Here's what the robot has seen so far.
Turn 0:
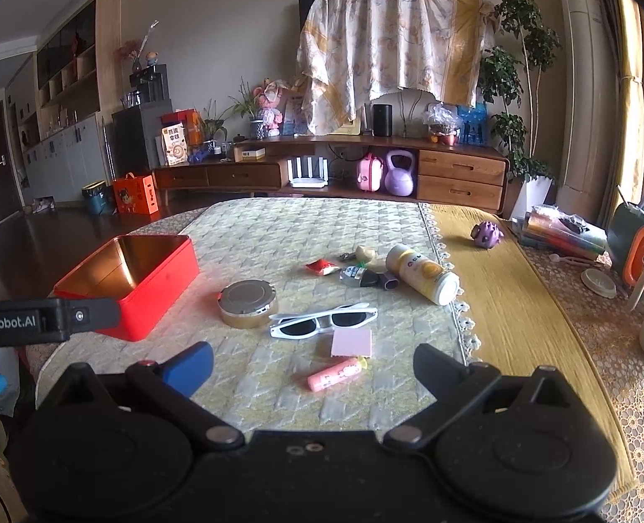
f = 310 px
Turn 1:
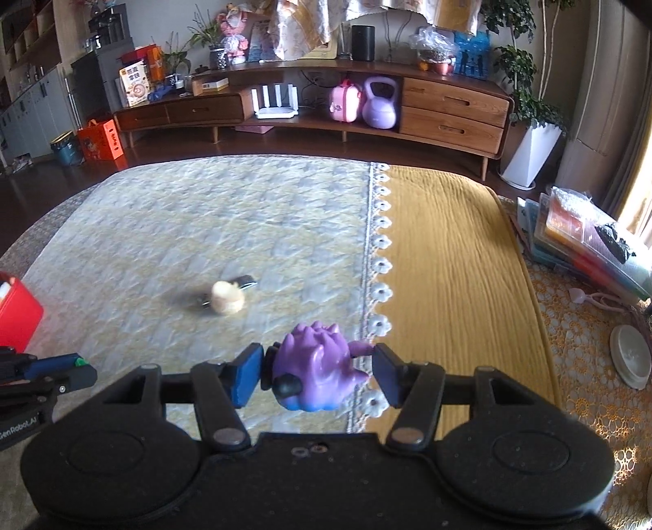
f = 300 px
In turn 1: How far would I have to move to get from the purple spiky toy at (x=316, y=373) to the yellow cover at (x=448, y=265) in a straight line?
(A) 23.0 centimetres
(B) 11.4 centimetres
A
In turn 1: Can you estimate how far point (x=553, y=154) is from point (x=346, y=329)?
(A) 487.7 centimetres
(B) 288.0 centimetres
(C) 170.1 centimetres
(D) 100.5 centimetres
C
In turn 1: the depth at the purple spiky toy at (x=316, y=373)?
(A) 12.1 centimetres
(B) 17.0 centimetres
A
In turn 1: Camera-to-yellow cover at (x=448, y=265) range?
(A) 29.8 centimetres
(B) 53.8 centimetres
A
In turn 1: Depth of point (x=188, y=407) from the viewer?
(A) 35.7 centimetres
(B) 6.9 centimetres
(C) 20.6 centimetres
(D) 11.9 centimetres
C
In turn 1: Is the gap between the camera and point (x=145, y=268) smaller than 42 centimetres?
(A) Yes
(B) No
A
